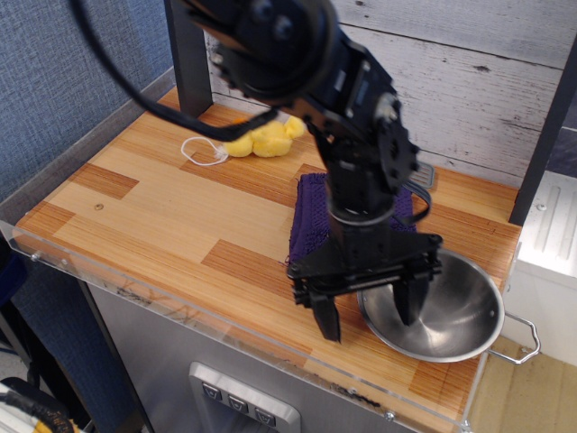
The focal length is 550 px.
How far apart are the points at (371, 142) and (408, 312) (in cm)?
15.1
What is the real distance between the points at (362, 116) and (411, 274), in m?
0.141
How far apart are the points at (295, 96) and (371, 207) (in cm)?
10.5
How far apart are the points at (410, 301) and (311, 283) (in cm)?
7.0
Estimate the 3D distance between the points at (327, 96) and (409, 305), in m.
0.186
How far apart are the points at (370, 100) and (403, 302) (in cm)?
17.5
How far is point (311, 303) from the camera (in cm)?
35.4
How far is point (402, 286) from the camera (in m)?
0.373
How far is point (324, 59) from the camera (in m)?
0.201
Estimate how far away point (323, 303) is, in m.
0.353
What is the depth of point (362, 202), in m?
0.305
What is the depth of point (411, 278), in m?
0.355
